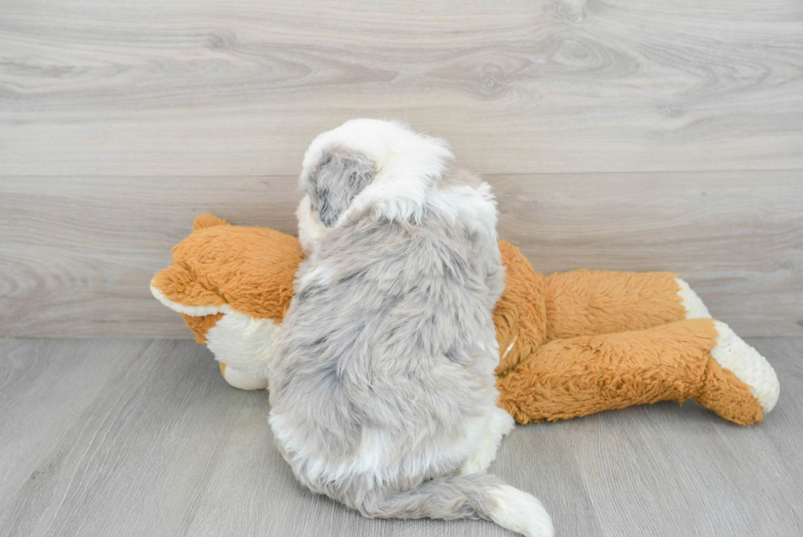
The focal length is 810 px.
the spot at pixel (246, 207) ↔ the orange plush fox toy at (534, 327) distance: 31.1 cm
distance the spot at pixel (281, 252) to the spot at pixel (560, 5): 34.0 cm
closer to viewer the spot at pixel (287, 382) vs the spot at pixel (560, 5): The spot at pixel (287, 382)
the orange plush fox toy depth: 73.0 cm
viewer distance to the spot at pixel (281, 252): 73.2 cm
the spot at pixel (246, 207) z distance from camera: 81.6 cm
